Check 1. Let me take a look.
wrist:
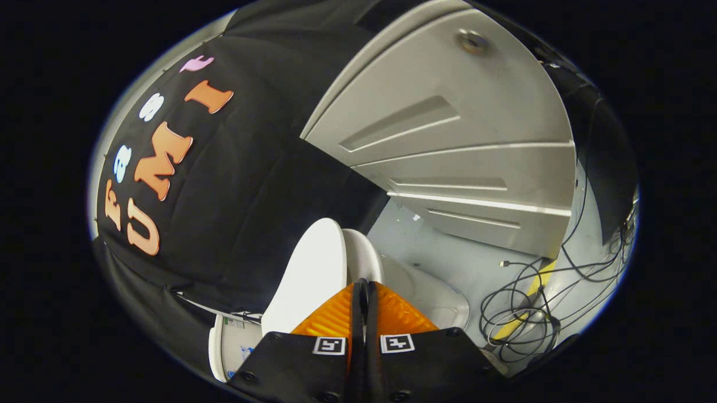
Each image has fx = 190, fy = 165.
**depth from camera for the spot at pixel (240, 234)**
About 934 mm.

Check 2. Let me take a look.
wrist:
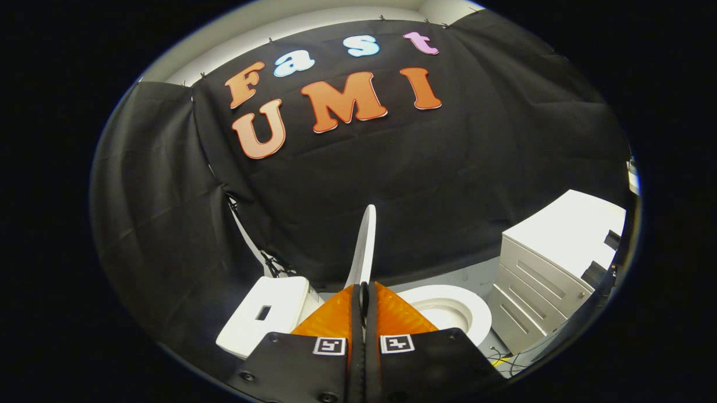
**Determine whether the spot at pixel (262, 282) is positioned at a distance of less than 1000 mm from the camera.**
Yes.

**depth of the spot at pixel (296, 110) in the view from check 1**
About 914 mm.

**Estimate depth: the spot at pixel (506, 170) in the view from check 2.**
About 998 mm.

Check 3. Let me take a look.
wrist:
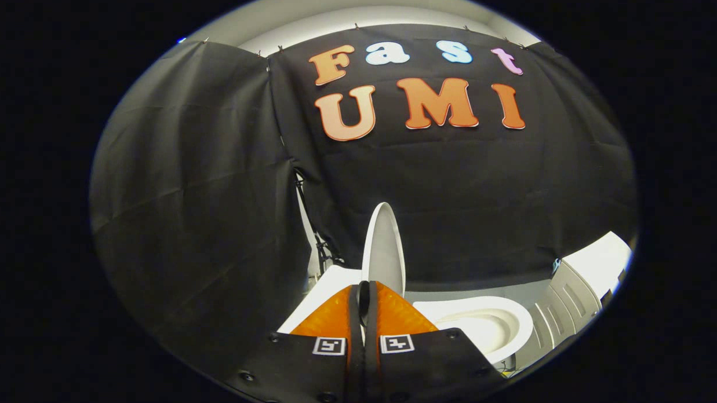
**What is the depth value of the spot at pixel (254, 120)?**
About 857 mm.

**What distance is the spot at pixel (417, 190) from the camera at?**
About 1050 mm.

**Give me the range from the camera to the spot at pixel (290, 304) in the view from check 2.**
About 406 mm.

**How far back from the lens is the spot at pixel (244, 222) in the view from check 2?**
About 1173 mm.

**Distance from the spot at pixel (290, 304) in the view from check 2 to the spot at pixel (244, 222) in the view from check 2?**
About 1005 mm.

